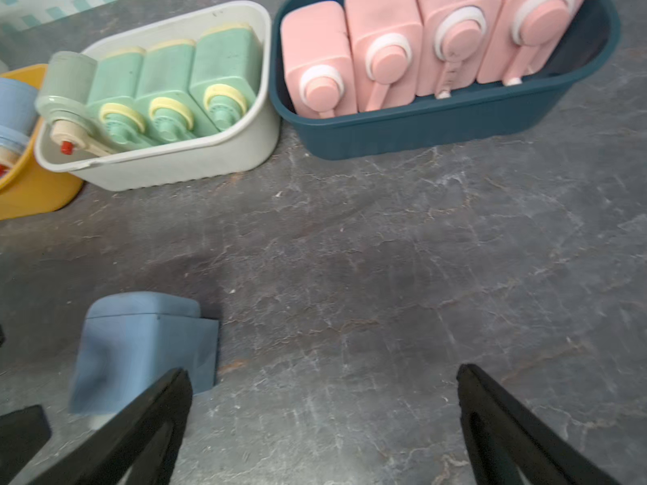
If the end effector should aim straight at the dark teal tub seen at [486, 110], what in-plane move is needed?
(A) right by 0.119 metres; down by 0.076 metres
(B) left by 0.119 metres; up by 0.076 metres
(C) right by 0.119 metres; up by 0.076 metres
(D) left by 0.119 metres; down by 0.076 metres
=> (C) right by 0.119 metres; up by 0.076 metres
Need to know: does aligning with the white bin seen at [235, 150] require a leftward move of the jaws?
(A) No
(B) Yes
=> (B) Yes
How far must the end effector move forward until its tips are level with the white bin seen at [235, 150]?
(A) 0.186 metres
(B) 0.116 metres
=> (A) 0.186 metres
